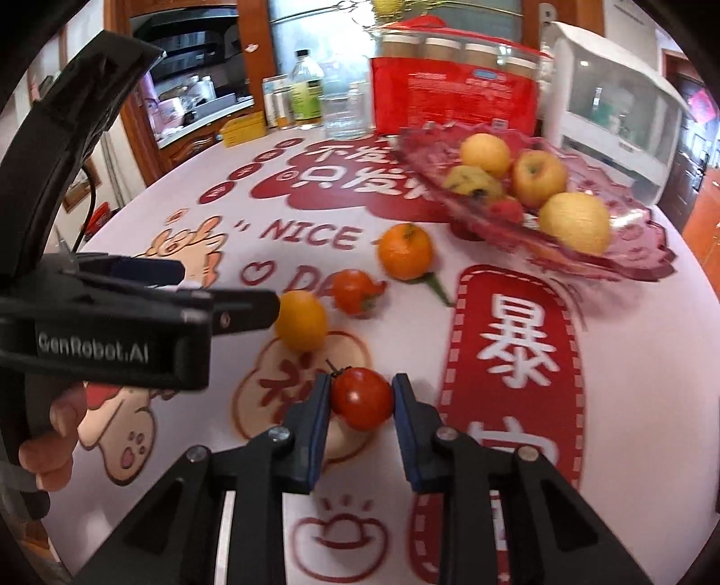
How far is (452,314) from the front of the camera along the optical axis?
0.554 feet

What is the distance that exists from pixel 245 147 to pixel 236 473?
2.001 feet

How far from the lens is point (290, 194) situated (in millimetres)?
289

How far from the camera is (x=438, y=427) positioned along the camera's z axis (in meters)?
0.082

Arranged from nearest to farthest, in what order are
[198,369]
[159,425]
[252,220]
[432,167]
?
[198,369] < [159,425] < [432,167] < [252,220]

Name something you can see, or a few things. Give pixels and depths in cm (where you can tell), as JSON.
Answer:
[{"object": "pink glass fruit dish", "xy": [630, 266]}, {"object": "yellow-orange fruit", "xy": [300, 321], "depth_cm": 14.2}, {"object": "small red tomato", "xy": [362, 398], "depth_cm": 10.0}, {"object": "white appliance", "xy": [608, 113]}, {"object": "leafy mandarin", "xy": [405, 252], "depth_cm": 16.7}]

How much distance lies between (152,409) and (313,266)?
158 millimetres

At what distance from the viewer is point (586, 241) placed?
145mm

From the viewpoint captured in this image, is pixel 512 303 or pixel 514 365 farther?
pixel 512 303

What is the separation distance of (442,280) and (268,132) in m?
0.608

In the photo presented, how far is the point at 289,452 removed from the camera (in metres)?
0.074

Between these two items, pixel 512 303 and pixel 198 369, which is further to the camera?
pixel 512 303

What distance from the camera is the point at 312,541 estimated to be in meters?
0.092

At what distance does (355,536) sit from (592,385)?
16.4 cm

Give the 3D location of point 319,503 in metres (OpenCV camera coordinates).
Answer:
(-0.019, 0.091, 0.105)

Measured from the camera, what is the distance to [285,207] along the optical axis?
0.886 feet

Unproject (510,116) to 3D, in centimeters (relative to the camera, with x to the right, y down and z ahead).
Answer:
(24.4, -31.6, 31.8)

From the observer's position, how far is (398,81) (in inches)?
12.72
